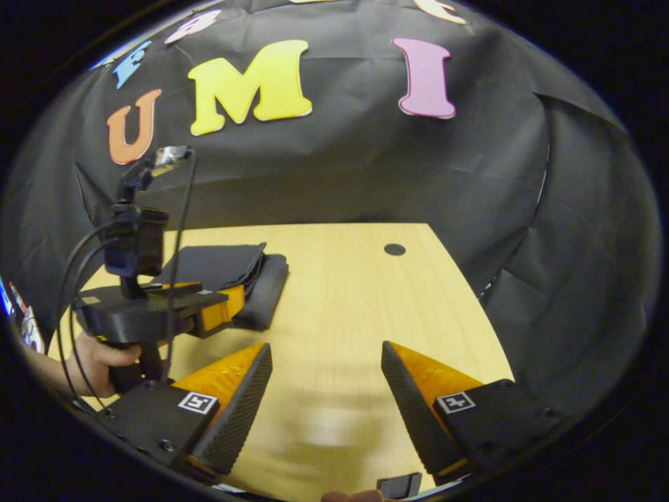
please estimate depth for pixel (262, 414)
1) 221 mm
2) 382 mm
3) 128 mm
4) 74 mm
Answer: 1
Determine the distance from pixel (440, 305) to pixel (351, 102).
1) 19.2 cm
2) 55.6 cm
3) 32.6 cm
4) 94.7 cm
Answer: 2
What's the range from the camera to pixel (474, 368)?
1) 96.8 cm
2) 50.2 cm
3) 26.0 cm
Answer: 3
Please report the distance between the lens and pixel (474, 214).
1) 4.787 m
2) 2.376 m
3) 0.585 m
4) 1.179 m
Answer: 3
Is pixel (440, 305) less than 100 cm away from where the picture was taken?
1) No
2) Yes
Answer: 2
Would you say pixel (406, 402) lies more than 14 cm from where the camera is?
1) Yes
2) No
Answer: 2
